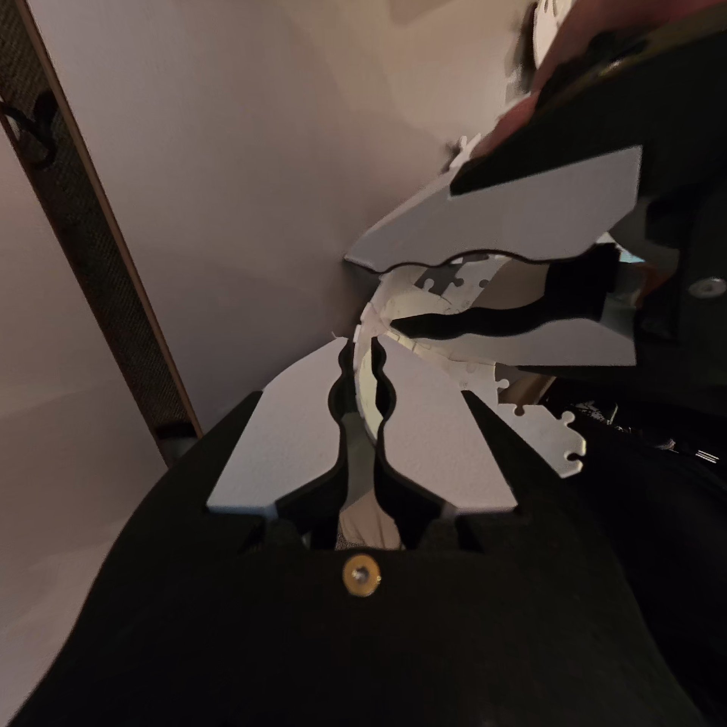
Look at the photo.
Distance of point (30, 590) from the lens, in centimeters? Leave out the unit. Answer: 11
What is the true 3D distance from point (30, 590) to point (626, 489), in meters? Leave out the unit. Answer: 0.44
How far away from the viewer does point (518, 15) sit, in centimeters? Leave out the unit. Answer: 18
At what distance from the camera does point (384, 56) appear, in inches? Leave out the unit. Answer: 5
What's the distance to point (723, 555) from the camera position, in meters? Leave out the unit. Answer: 0.25
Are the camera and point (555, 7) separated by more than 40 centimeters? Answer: no
